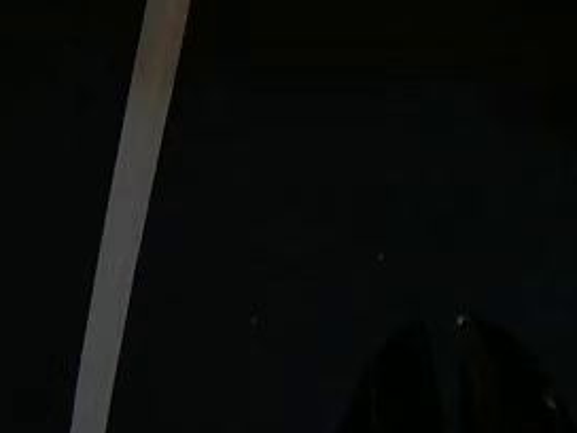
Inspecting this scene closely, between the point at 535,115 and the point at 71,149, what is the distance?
1.228ft

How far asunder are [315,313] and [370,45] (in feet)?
0.741

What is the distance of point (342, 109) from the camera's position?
684 millimetres

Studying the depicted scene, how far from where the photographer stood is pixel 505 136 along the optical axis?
2.189ft

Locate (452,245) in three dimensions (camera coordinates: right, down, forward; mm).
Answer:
(134, 23, 695)

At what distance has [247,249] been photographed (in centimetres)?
72.8

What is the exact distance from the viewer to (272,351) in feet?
2.460

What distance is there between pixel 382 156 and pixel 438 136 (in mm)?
46

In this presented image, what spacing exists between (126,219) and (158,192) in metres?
0.036

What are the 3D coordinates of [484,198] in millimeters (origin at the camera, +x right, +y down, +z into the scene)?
(157, -15, 681)

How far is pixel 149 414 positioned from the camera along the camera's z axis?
79.4 cm

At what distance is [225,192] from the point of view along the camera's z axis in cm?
71.8

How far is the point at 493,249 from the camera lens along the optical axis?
2.264ft

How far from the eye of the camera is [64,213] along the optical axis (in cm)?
74.8

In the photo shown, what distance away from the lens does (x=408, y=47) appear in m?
0.664

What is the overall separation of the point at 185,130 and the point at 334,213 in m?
0.136

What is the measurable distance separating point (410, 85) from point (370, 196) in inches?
3.69

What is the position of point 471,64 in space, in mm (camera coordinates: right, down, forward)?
(141, -117, 659)
